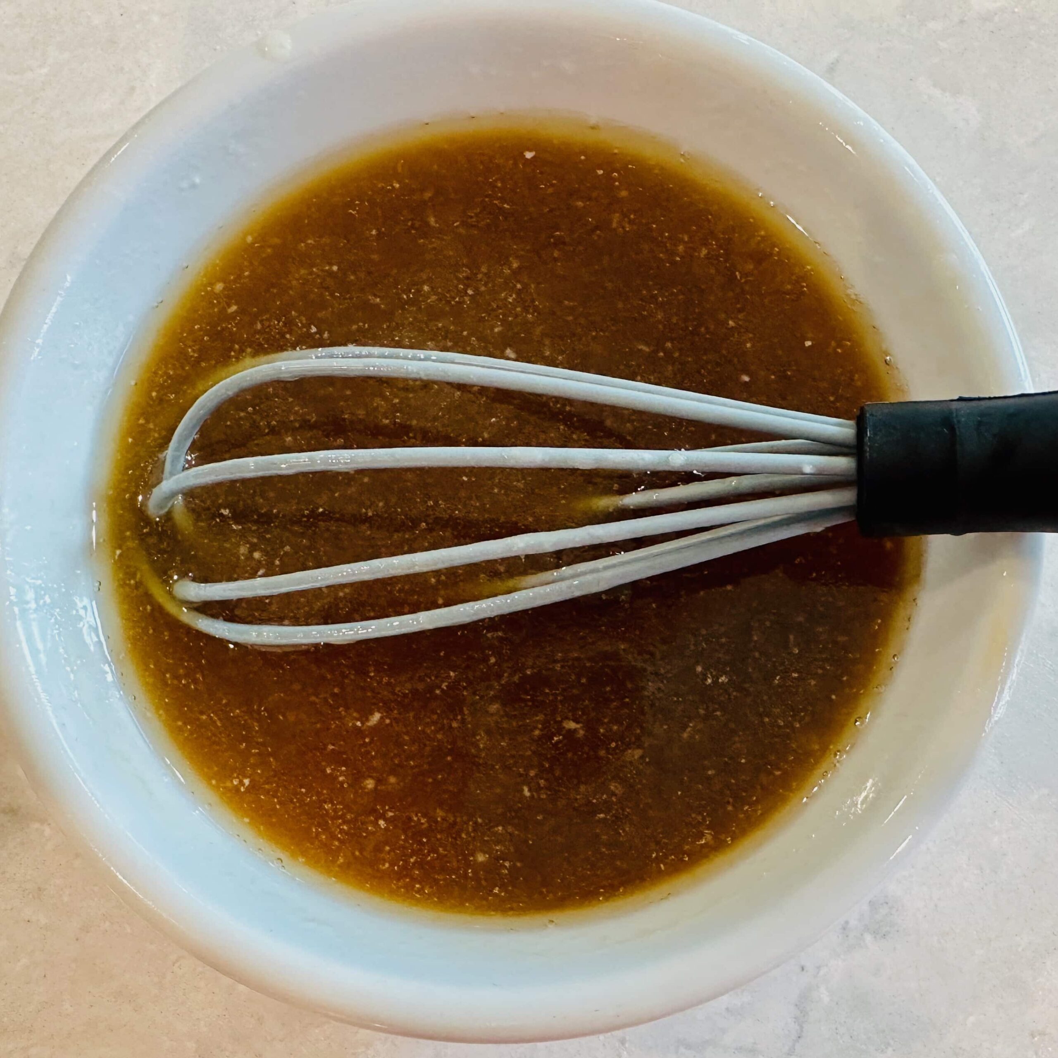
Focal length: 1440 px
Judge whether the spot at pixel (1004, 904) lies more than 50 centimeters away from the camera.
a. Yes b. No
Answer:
b
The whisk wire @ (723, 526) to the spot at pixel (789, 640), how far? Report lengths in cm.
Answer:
2 centimeters
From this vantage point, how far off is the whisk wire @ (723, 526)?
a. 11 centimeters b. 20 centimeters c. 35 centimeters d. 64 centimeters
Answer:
b
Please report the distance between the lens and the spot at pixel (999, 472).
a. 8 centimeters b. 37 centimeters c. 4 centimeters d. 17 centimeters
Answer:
d
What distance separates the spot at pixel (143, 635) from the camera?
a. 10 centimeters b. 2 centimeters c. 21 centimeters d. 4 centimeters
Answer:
c
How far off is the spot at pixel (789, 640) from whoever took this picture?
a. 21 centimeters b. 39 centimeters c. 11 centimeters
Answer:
a
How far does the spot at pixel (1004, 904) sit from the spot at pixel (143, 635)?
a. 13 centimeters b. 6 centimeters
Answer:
a
